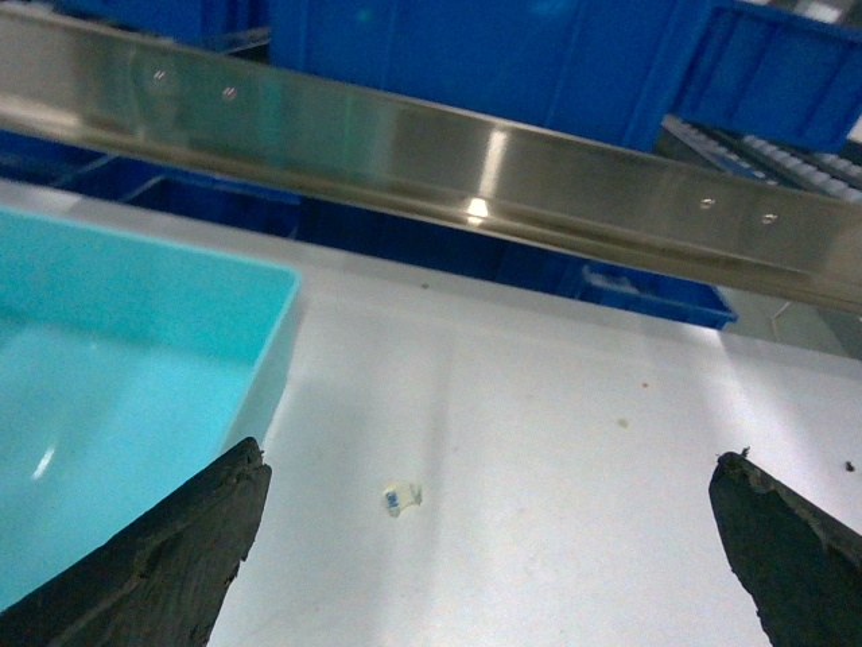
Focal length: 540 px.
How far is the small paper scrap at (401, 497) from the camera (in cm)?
36.9
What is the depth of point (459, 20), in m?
0.406
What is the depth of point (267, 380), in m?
0.336
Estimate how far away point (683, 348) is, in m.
0.557
